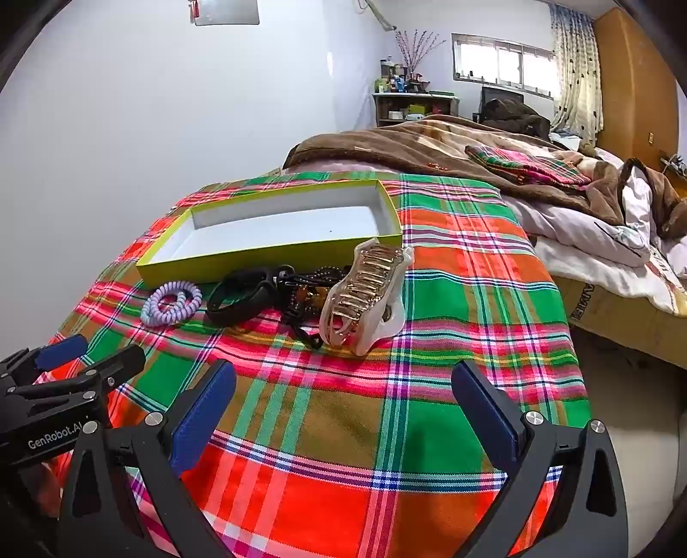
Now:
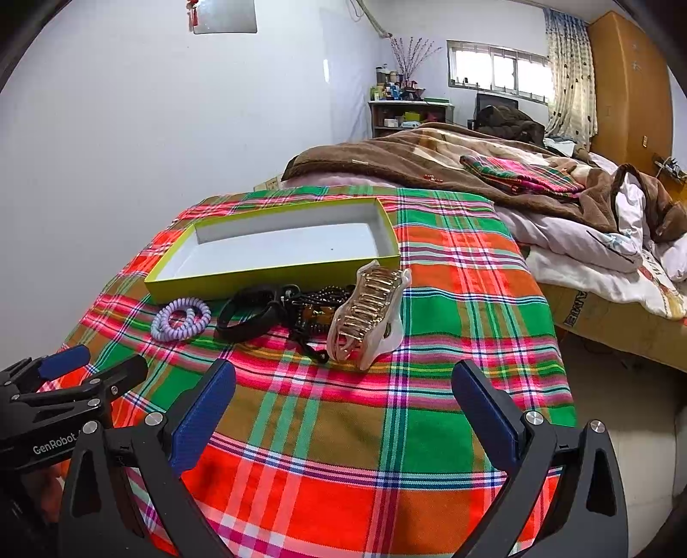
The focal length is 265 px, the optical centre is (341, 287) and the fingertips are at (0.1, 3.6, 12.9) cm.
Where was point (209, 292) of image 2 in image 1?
[201, 275]
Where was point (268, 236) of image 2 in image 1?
[266, 219]
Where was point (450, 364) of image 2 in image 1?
[456, 351]
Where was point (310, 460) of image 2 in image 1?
[299, 455]
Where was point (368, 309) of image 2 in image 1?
[366, 287]
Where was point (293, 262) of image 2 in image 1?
[289, 242]
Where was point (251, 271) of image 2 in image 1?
[245, 251]
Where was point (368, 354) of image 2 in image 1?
[365, 338]
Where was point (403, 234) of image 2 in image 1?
[406, 217]
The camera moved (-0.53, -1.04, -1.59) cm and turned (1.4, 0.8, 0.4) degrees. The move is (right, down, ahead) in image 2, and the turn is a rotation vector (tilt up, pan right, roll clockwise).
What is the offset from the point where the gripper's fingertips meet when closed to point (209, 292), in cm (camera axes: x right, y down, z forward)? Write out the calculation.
Match in image 1: (201, 275)
Lens distortion: too large to triangulate
Estimated depth ≈ 24.3 cm
Right of the camera ≈ -13.3 cm
Down from the camera ≈ 0.5 cm
From the fingertips = (right, down, depth) − fingertips = (-13.3, 0.5, 24.3) − (0.1, 3.6, 12.9) = (-13.4, -3.1, 11.4) cm
Between the fingers? no
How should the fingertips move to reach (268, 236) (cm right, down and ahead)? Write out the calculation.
Match in image 1: (266, 219)
Lens distortion: too large to triangulate
Estimated depth ≈ 34.4 cm
Right of the camera ≈ -9.9 cm
Down from the camera ≈ -7.0 cm
From the fingertips = (right, down, depth) − fingertips = (-9.9, -7.0, 34.4) − (0.1, 3.6, 12.9) = (-10.0, -10.6, 21.5) cm
Between the fingers? no
